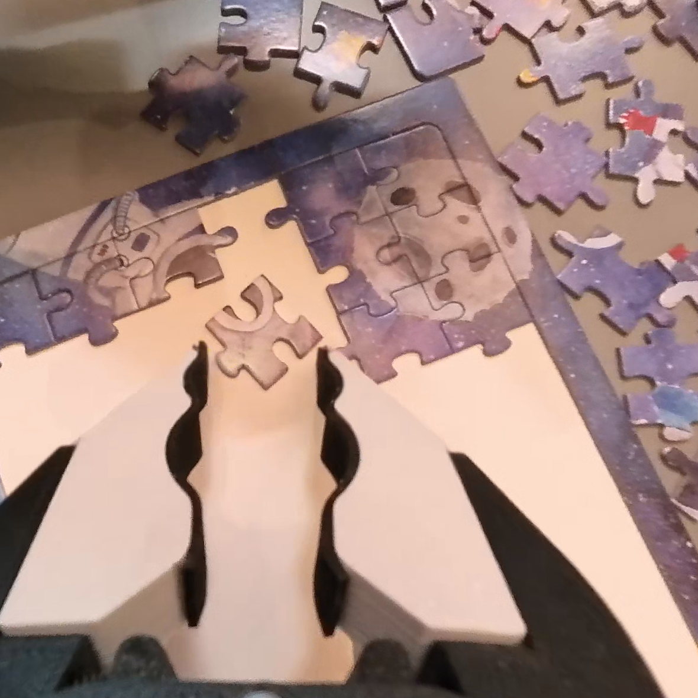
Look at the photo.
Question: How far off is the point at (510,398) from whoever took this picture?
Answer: Somewhere near 6.9 in.

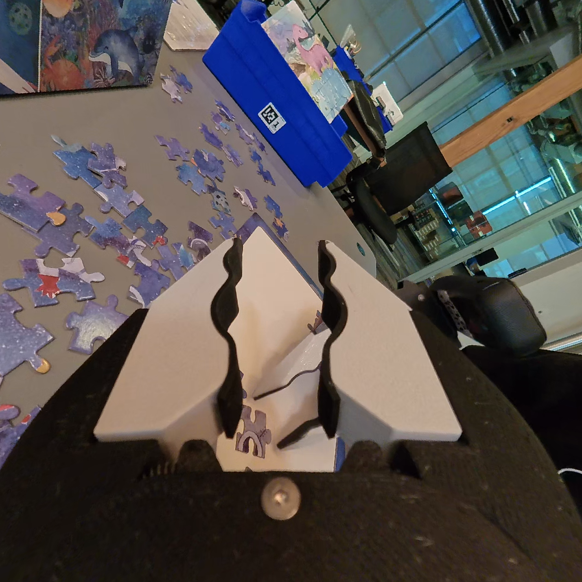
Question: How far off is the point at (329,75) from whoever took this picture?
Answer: Somewhere near 26.5 in.

